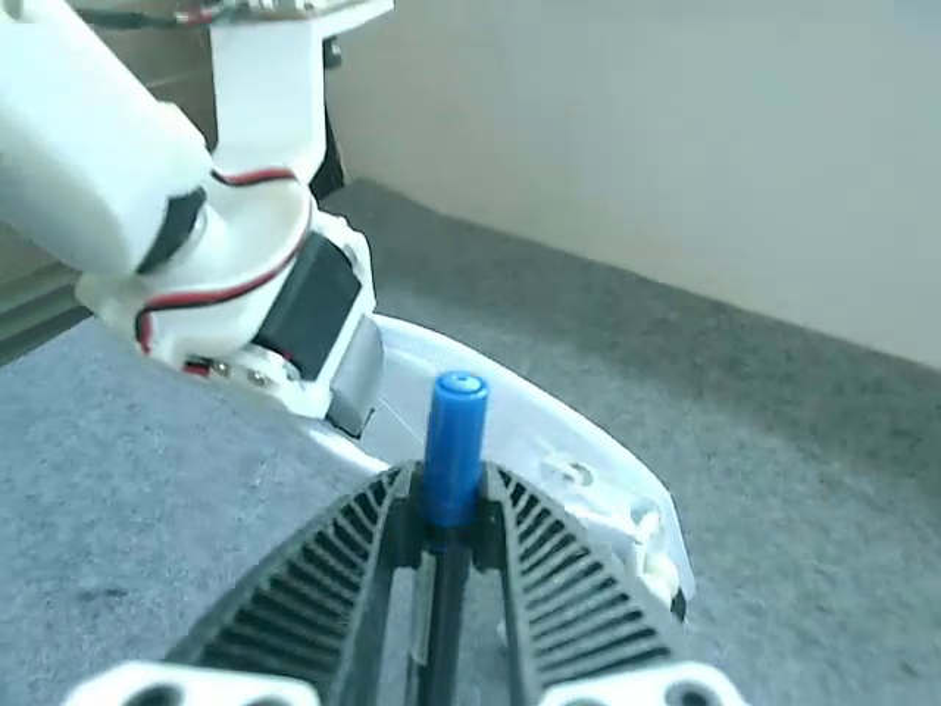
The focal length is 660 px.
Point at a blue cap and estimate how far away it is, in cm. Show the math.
Pixel: (459, 397)
Endpoints: (447, 527), (461, 372)
Size in pixels = sqrt((461 - 447)^2 + (527 - 372)^2) = 156 px
Physical size ≈ 2.9 cm
Distance = focal length * physical size / size in pixels = 660 * 2.9 / 156 = 12.3 cm
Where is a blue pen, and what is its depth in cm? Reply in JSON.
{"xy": [452, 471], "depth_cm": 11.8}
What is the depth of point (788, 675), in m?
0.299
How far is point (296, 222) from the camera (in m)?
0.169
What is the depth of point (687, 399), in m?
0.436
